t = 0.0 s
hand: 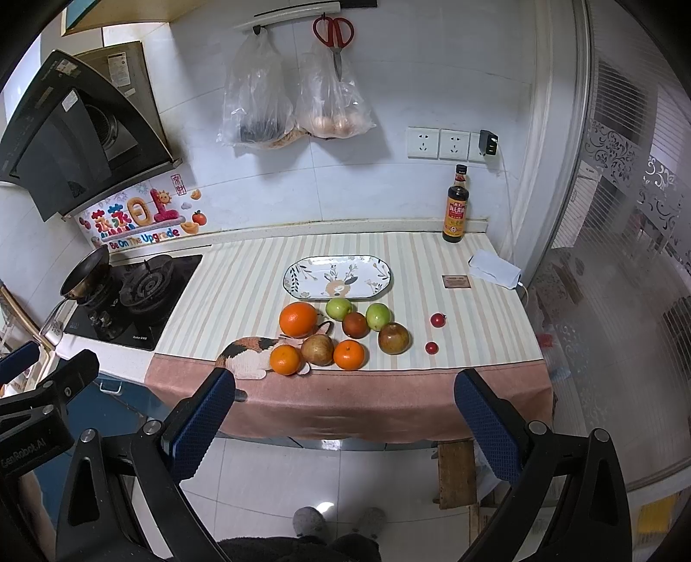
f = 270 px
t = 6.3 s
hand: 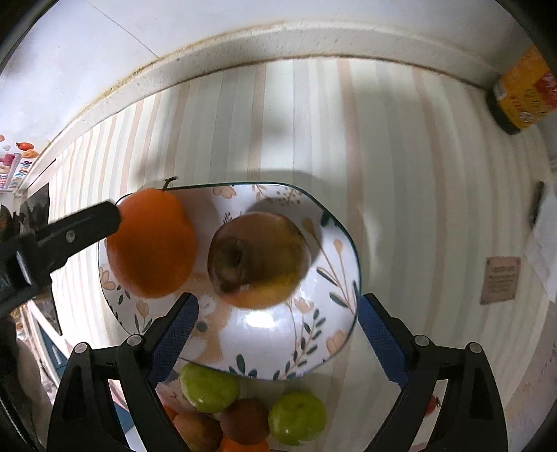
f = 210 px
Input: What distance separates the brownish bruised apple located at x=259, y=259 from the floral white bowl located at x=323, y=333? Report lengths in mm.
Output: Roughly 88 mm.
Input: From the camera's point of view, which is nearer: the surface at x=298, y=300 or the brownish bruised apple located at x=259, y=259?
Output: The brownish bruised apple located at x=259, y=259.
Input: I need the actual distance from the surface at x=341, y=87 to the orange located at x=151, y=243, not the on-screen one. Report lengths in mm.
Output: Roughly 208 mm.
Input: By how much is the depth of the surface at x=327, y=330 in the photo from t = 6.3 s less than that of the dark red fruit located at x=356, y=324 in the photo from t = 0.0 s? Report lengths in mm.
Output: 413 mm.
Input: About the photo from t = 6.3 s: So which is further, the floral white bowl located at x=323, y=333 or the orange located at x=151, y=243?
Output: The floral white bowl.
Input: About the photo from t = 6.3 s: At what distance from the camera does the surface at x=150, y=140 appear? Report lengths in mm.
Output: Roughly 208 mm.
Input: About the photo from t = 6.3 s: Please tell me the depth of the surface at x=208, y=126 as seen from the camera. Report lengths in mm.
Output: Roughly 191 mm.
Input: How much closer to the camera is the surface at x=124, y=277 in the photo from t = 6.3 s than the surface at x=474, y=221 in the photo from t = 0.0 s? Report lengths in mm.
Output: 679 mm.
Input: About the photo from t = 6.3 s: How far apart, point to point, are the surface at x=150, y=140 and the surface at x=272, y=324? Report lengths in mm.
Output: Roughly 243 mm.
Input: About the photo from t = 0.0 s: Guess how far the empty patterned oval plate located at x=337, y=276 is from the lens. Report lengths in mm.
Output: Roughly 719 mm.
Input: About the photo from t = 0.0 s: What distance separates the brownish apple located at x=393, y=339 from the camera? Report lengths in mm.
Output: Roughly 528 mm.
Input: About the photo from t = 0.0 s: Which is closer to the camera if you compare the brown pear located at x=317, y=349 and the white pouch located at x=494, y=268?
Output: The brown pear.
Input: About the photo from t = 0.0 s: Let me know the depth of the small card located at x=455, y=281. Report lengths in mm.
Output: Roughly 681 mm.
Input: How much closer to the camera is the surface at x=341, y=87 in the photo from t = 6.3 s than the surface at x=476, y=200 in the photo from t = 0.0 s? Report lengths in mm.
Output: 586 mm.
